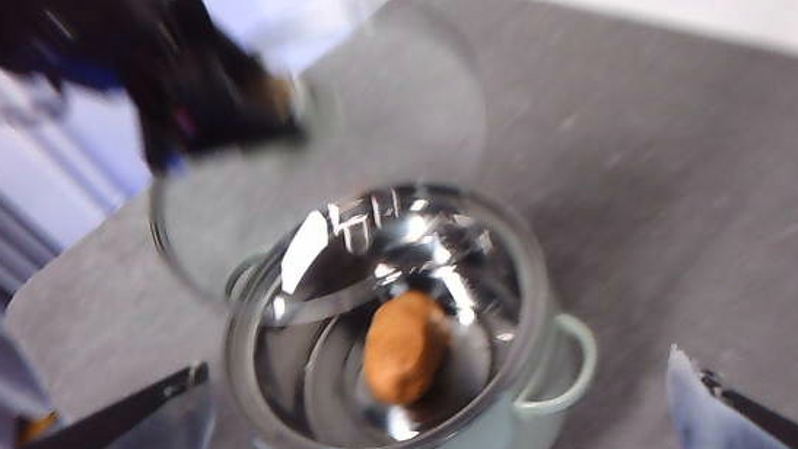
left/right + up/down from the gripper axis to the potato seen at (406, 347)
Left: 28 mm and down: 163 mm
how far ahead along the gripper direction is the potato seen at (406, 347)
Around 302 mm
